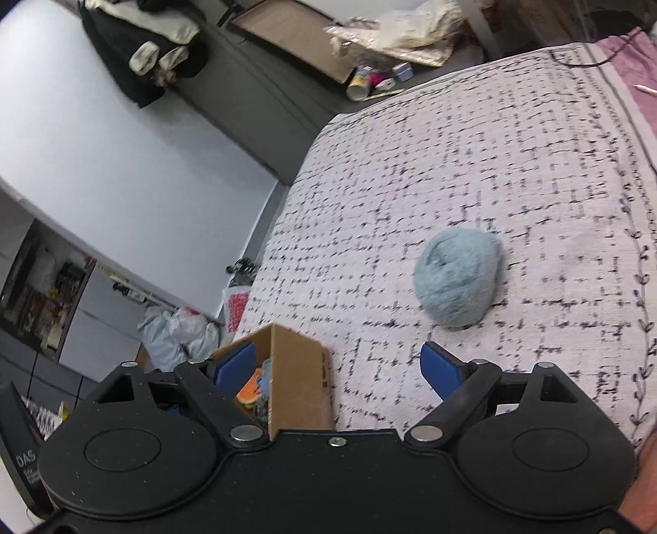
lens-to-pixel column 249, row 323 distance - 52.5 centimeters
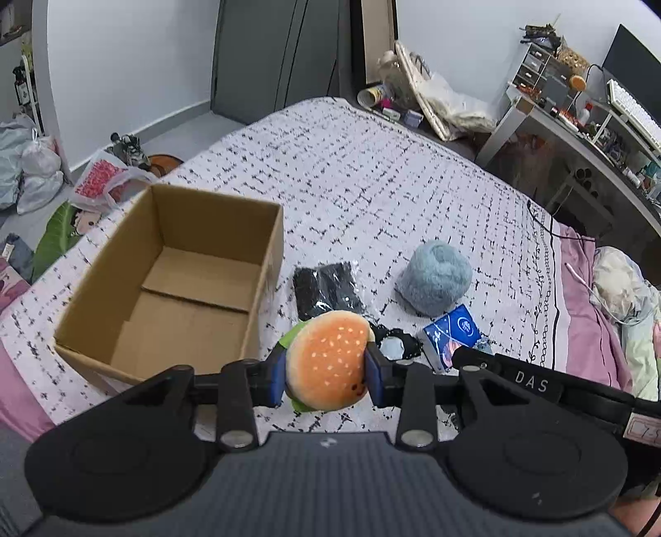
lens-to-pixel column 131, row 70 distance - 87.8 centimeters
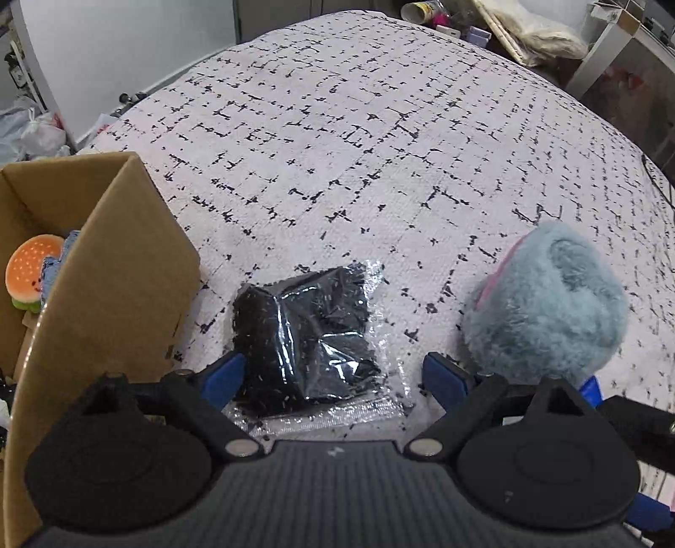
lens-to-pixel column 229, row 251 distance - 18.4 centimeters
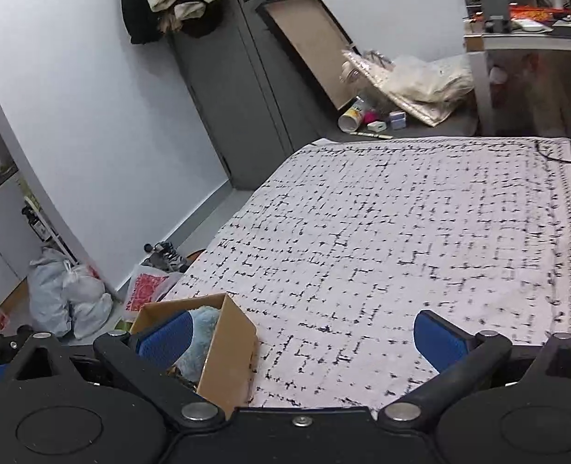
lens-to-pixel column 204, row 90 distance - 160.2 centimeters
